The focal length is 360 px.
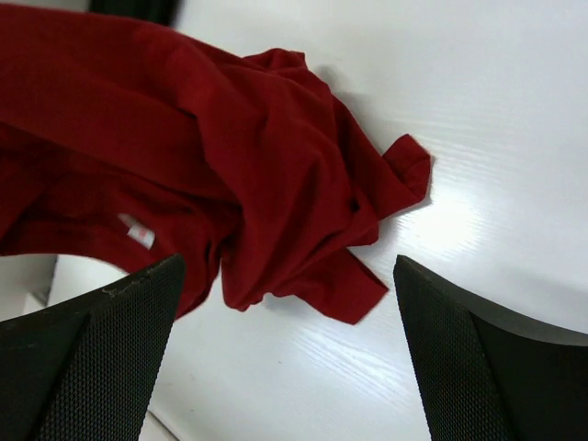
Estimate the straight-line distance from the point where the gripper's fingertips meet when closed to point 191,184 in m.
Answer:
0.111

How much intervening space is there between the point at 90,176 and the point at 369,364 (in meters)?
0.269

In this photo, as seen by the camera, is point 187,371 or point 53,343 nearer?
point 53,343

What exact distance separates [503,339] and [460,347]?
0.063 feet

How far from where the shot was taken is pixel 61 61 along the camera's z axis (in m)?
0.195

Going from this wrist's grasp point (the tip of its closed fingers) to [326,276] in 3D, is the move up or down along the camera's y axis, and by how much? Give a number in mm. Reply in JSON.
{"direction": "down", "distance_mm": 33}

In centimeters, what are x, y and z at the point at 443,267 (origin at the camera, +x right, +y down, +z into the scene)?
(11.6, 4.1, 29.7)

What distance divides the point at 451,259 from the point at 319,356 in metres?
0.157

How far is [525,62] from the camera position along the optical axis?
0.275 m

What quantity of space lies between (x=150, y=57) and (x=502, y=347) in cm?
23.9

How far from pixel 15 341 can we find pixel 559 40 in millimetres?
349

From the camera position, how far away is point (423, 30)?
32.0 cm

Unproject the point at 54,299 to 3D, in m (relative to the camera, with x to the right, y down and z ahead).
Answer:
(-0.453, 0.150, 0.652)

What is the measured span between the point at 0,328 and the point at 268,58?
292 mm

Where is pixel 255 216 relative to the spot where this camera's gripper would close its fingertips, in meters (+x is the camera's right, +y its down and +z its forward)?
(-0.025, -0.020, 0.090)

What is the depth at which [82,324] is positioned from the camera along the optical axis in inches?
3.25

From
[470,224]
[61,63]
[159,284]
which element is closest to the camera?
[159,284]

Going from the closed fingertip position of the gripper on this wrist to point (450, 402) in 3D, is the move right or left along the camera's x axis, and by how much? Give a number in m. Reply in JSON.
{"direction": "right", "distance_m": 0.045}

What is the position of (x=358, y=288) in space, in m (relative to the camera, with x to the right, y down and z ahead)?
(0.050, 0.063, 0.322)

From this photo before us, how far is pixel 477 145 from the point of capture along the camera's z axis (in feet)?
0.949

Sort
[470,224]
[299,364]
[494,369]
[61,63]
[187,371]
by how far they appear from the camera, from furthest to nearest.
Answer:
1. [187,371]
2. [299,364]
3. [470,224]
4. [61,63]
5. [494,369]

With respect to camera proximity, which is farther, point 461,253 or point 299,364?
point 299,364

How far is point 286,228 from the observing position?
0.832ft

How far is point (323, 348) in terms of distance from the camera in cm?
34.9

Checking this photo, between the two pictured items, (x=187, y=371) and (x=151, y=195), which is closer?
(x=151, y=195)

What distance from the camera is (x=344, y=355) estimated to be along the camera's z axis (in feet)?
1.106

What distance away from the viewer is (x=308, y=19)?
0.389 metres
